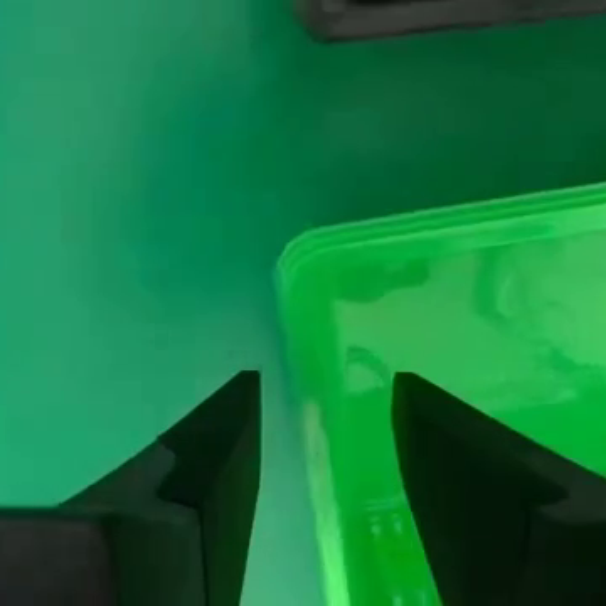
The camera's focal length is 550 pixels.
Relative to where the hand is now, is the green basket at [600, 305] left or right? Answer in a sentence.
Relative to the end effector, the green basket at [600, 305] falls on the right.
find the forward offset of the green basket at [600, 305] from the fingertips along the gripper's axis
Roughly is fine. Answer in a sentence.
The remaining forward travel before the fingers are even with the green basket at [600, 305] is 5 cm.
